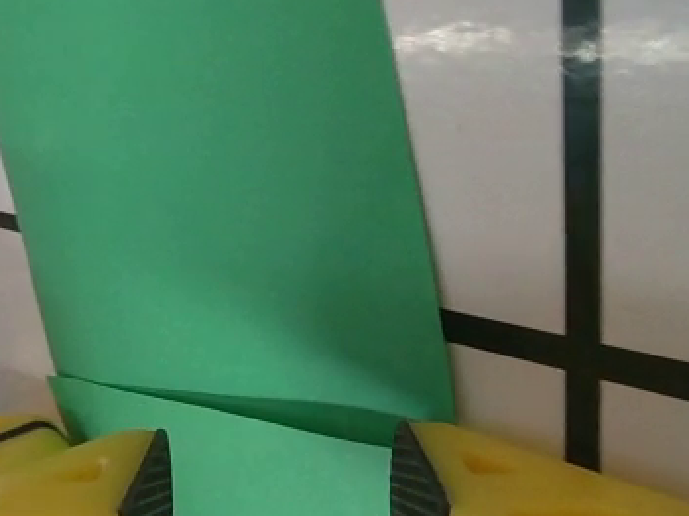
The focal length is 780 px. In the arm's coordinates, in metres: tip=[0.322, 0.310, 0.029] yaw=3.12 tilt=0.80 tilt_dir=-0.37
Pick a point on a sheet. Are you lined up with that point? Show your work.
Sheet: pixel (209, 93)
Spot straight below the gripper: (364, 417)
Offset right in the picture ≈ -0.026 m
Offset up in the picture ≈ 0.042 m
Picture right, in the arm's axes = (cos(yaw), sin(yaw)) = (cos(3.12), sin(3.12)) = (-1.000, 0.022)
Picture up, in the arm's axes = (-sin(yaw), cos(yaw)) = (-0.022, -1.000)
Move = offset right × picture right + offset up × picture up = -0.026 × (-1.000, 0.022) + 0.042 × (-0.022, -1.000) = (0.025, -0.043) m
New position = tip + move = (0.322, 0.310) + (0.025, -0.043) = (0.347, 0.267) m
Length of the move = √(0.025² + (-0.043)²) = 0.050 m
Lined up (within 0.02 m)? 0.050 ≥ 0.02, so no
